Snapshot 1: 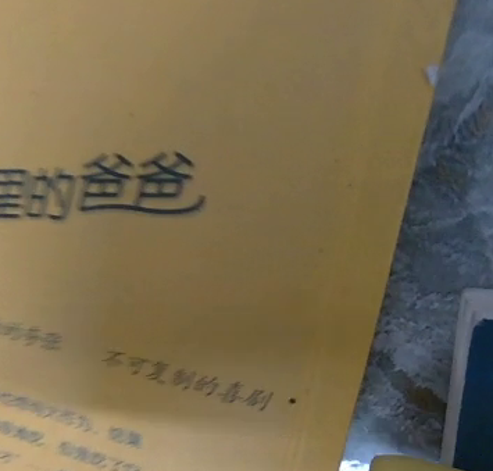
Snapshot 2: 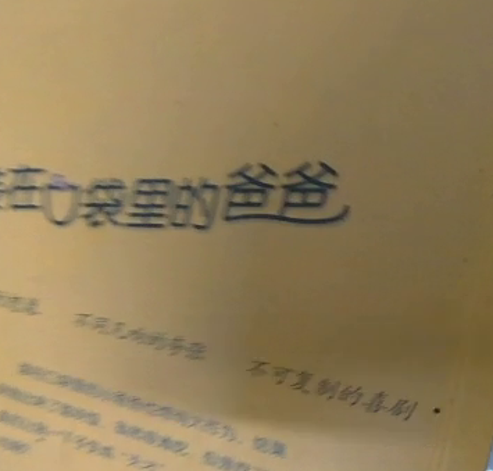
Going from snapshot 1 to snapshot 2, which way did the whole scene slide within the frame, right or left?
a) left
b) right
b

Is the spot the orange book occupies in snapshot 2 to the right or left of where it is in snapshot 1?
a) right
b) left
a

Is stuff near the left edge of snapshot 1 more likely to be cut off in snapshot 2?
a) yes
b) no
b

